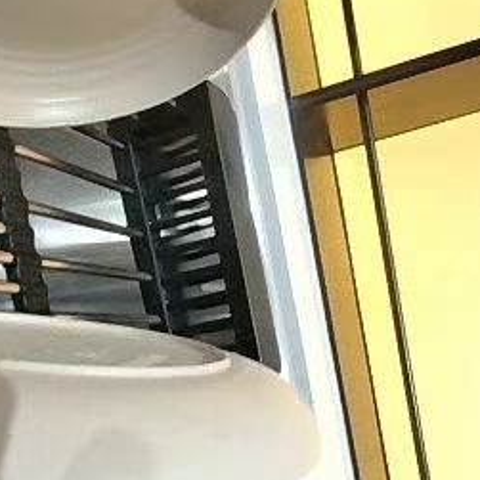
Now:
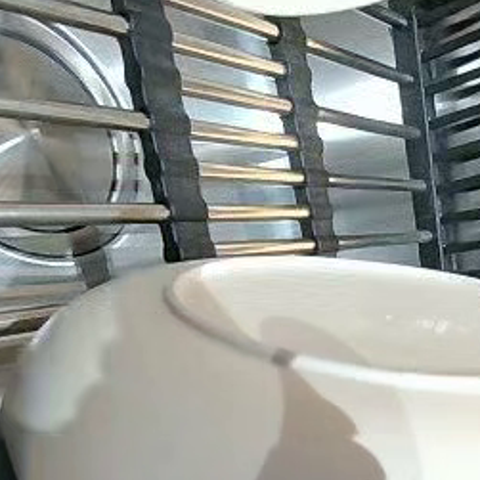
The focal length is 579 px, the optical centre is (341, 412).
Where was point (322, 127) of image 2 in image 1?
[34, 218]
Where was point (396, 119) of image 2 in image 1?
[120, 221]
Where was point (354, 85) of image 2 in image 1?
[71, 189]
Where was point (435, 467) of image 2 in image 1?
[15, 404]
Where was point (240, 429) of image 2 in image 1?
out of view
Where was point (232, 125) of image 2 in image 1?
out of view
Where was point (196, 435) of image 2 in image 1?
out of view
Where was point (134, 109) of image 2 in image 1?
out of view
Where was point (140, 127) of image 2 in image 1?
out of view
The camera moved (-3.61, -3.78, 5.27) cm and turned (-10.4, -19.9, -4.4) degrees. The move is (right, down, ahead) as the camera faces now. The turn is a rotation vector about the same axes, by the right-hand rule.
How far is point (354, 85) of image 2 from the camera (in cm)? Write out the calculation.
Same point in image 1: (71, 189)
Lens distortion: small
With the camera's turn undone = (71, 189) rotated by (10.4, 19.9, 4.4) degrees = (298, 72)
Disparity in x = 298 - 354 = -56 px
Pixels from centre = 298 - 341 = -43 px
Depth = (focal length × move right - pixels from centre × move ahead) / disparity = (579 × (-3.61) - (-43) × 5.27) / (-56) = (-2090.19 - (-226.61)) / (-56) = -1863.58 / (-56) = 33.3 cm
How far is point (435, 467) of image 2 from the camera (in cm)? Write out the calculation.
Same point in image 1: (15, 404)
Lens distortion: small
With the camera's turn undone = (15, 404) rotated by (10.4, 19.9, 4.4) degrees = (246, 288)
Disparity in x = 246 - 435 = -189 px
Pixels from centre = 246 - 341 = -95 px
Depth = (focal length × move right - pixels from centre × move ahead) / disparity = (579 × (-3.61) - (-95) × 5.27) / (-189) = (-2090.19 - (-500.65)) / (-189) = -1589.54 / (-189) = 8.4 cm
